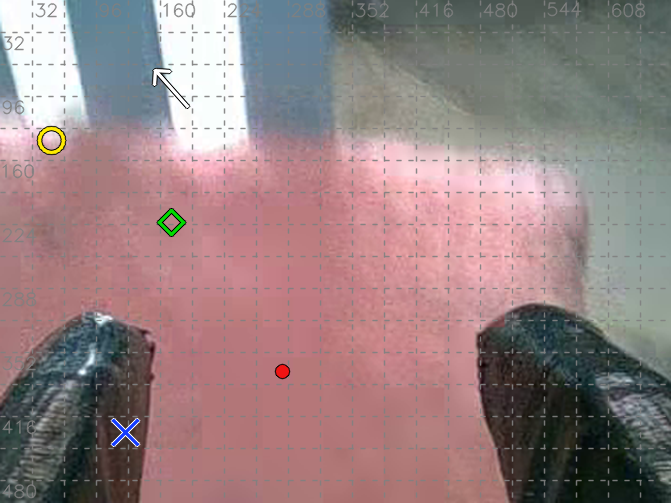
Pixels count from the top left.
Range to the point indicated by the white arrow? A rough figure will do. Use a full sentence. The camera is separated from the point indicated by the white arrow by 43cm.
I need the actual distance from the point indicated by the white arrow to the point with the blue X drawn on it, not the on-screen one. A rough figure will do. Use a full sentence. Taking depth into account, the point indicated by the white arrow and the point with the blue X drawn on it are 37cm apart.
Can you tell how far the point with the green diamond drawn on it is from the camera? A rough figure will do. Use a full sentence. In this image, the depth of the point with the green diamond drawn on it is roughly 34cm.
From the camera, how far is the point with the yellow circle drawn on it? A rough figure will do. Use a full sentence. Along the camera's viewing axis, the point with the yellow circle drawn on it is 40cm out.
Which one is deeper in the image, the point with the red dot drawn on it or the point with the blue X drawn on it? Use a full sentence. Given the point with the blue X drawn on it and the point with the red dot drawn on it, the farther one from the lens is the point with the red dot drawn on it.
